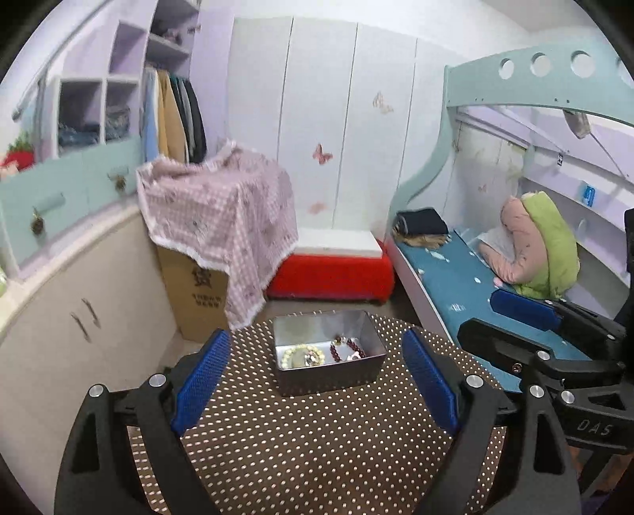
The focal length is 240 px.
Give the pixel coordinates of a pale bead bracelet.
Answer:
[303,354]

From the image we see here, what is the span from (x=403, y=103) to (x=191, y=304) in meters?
1.696

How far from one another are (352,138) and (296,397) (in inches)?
58.06

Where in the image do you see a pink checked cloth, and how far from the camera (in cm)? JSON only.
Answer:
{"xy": [222, 213], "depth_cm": 79.8}

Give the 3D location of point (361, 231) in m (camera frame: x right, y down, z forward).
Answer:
(0.309, -0.230, 1.682)

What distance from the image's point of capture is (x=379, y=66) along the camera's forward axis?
1.124 meters

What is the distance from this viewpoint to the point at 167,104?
2.664 feet

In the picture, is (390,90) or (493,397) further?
(390,90)

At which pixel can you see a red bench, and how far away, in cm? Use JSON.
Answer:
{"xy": [332, 277], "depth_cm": 146.0}

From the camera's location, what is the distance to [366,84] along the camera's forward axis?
46.99 inches

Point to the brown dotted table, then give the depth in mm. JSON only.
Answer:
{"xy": [317, 448], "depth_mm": 238}

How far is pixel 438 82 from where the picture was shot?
1.140 metres

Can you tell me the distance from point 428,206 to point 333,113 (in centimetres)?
91.1

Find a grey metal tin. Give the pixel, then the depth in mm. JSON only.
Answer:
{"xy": [329, 380], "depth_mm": 298}

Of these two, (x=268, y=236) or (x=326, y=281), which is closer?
(x=268, y=236)

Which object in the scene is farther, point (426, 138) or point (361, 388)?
point (426, 138)

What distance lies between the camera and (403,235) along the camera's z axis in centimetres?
144.9

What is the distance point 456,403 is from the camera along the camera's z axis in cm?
6.4

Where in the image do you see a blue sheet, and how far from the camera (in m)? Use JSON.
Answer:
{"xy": [455, 277], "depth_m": 1.156}

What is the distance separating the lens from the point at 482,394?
6.3cm

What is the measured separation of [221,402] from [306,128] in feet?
4.865

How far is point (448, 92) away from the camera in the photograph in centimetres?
113.8

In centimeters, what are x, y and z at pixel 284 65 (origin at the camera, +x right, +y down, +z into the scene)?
(-20.2, -121.4, 111.7)
